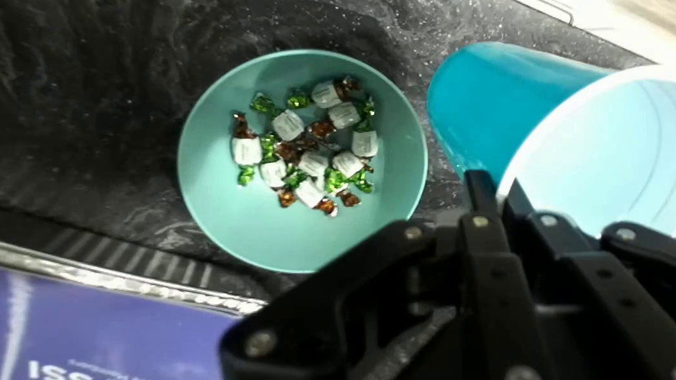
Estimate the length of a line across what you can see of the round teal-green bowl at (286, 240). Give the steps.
Actual span ≈ 17.3 cm
Edge pixels: (192, 216), (403, 96)
Span in pixels = √((403 - 192)² + (216 - 96)²) = 243 px
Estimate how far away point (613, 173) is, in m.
0.215
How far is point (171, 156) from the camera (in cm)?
38.6
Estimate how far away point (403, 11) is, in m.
0.368
